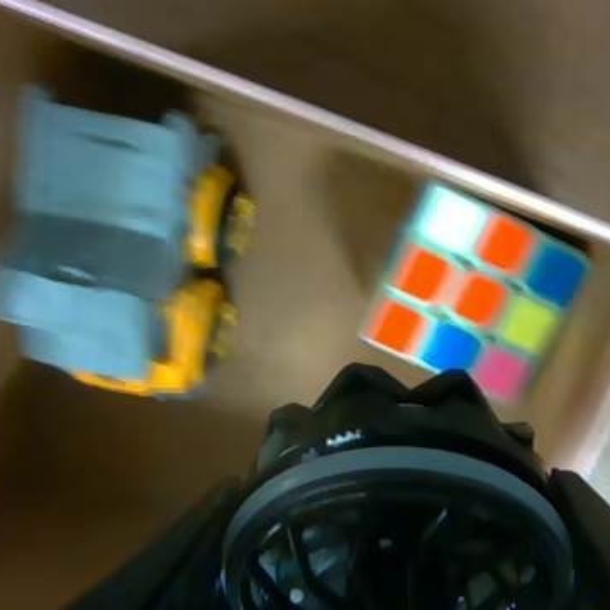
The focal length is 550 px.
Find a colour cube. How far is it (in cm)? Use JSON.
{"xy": [482, 280], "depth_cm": 17.7}
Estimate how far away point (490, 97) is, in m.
0.221
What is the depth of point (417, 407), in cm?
8.9
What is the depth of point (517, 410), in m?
0.186
